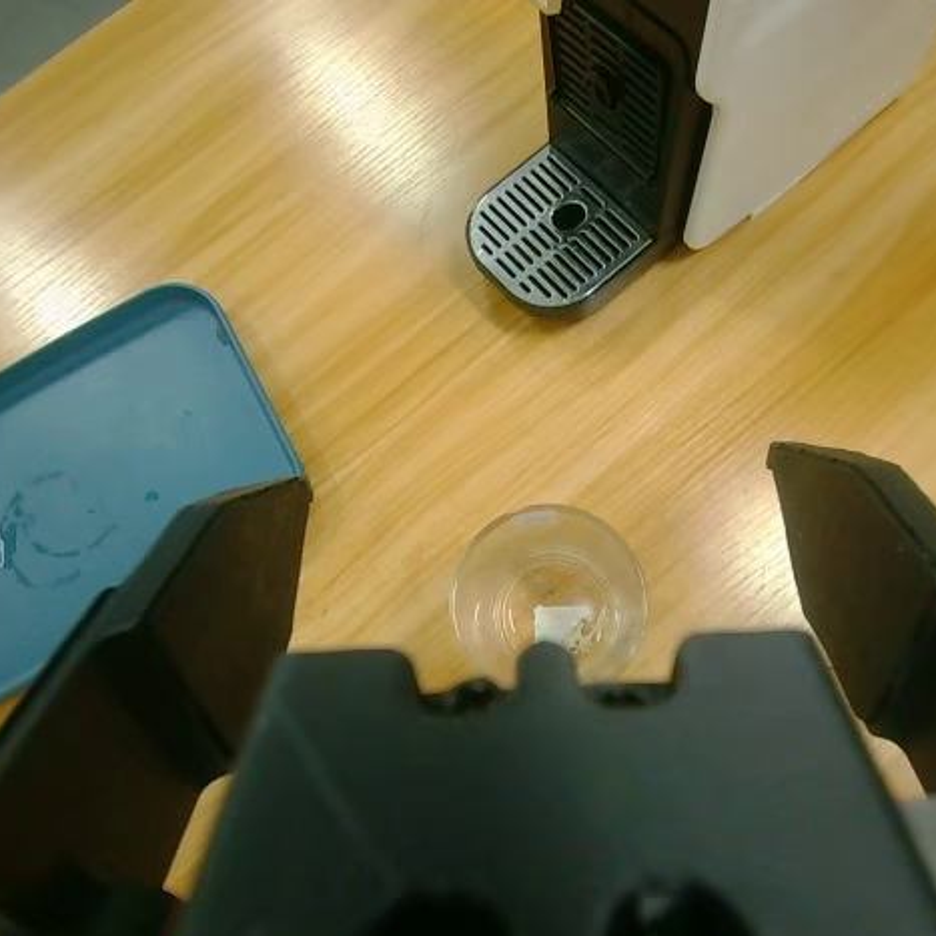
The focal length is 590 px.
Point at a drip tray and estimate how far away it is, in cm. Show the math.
Location: (550, 235)
Opposite edges: (502, 287), (600, 189)
Span in the image = sqrt((600 - 502)^2 + (287 - 189)^2) = 139 px
Real span ≈ 7.5 cm
Depth = focal length * real span / span in the image = 590 * 7.5 / 139 = 31.8 cm
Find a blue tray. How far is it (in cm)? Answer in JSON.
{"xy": [41, 482], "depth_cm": 32.2}
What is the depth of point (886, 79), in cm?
31.1
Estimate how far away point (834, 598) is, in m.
0.098
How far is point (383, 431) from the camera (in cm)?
31.9
